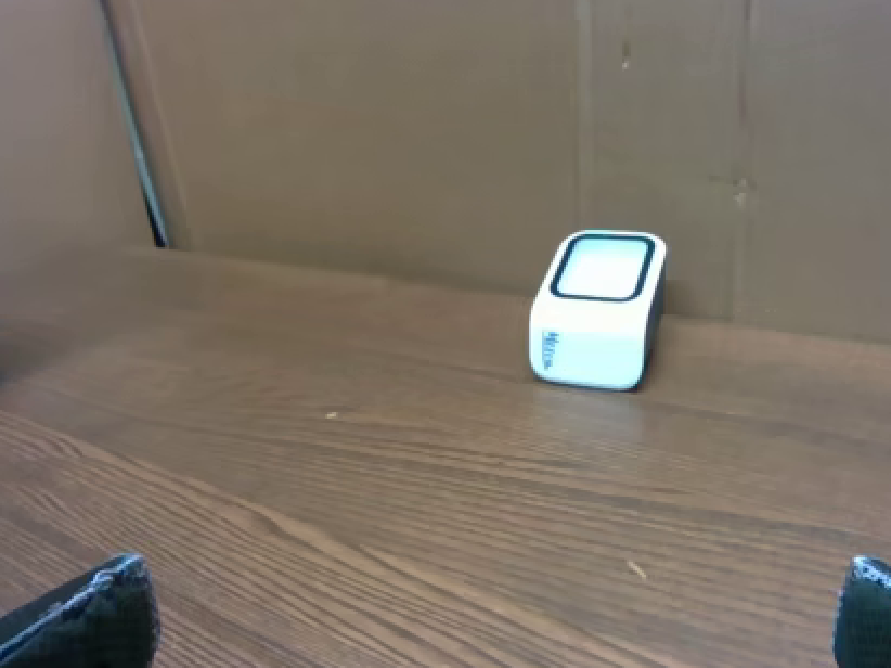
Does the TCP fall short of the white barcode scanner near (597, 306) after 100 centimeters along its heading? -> No
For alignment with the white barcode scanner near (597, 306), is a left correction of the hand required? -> No
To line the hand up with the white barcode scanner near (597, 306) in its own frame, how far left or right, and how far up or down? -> 7.5 centimeters to the right; 12.6 centimeters down
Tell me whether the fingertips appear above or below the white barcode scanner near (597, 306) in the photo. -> Below
